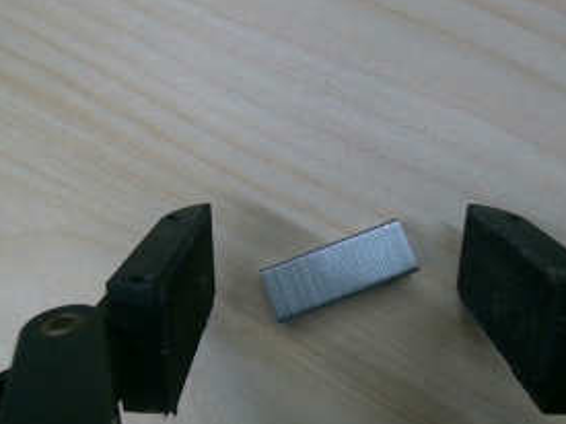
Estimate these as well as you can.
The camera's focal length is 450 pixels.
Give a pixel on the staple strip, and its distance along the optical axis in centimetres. <338, 268>, 9.9 cm
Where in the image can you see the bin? No bin in view, so I can't say.
